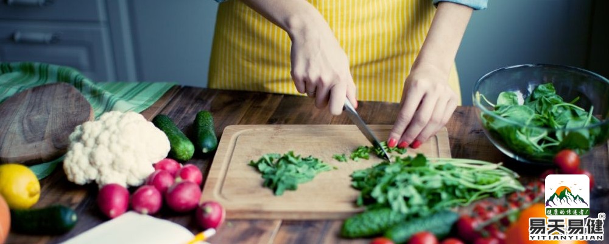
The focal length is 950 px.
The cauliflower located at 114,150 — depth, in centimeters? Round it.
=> 144 centimeters
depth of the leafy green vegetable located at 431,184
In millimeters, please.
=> 1348 millimeters
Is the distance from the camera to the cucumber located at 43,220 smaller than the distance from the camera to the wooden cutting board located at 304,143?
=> yep
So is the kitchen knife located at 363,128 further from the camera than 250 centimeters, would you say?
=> nope
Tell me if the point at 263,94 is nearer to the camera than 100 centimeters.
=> nope
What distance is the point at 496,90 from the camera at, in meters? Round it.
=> 1.62 meters
